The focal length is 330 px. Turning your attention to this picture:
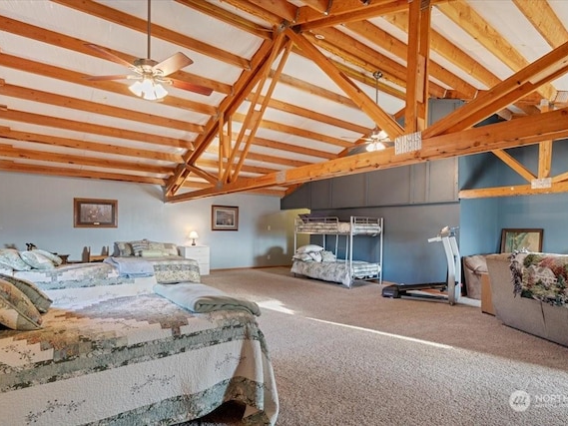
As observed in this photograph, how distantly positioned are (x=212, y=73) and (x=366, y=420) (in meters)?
5.12

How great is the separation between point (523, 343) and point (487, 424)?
1.91 metres

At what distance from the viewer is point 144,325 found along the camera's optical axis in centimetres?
215

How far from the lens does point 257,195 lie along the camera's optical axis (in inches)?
416

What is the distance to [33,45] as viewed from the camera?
4232 mm

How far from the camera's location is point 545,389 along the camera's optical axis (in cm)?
256

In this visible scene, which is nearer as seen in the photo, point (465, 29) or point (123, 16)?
point (465, 29)

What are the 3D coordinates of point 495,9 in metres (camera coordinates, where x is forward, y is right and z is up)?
(3.06, 1.99, 1.92)

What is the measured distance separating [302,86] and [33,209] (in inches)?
257

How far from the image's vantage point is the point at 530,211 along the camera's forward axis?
269 inches

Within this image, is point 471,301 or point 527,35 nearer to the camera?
point 527,35

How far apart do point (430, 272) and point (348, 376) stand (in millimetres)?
4736

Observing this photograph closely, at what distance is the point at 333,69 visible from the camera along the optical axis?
3994mm

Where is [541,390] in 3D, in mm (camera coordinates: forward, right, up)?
(2551, 2032, -1402)

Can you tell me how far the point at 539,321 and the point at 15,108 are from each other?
7.88 metres

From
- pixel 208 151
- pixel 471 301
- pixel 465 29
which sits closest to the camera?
pixel 465 29

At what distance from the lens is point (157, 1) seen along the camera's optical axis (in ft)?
12.4

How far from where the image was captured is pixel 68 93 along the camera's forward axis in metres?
5.23

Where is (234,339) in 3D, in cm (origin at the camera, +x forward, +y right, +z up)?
(230, -34, -88)

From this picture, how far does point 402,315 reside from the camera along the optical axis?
476 cm

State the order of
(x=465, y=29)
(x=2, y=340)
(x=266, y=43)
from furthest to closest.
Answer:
1. (x=266, y=43)
2. (x=465, y=29)
3. (x=2, y=340)

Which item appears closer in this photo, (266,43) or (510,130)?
(510,130)

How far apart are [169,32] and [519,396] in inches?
206
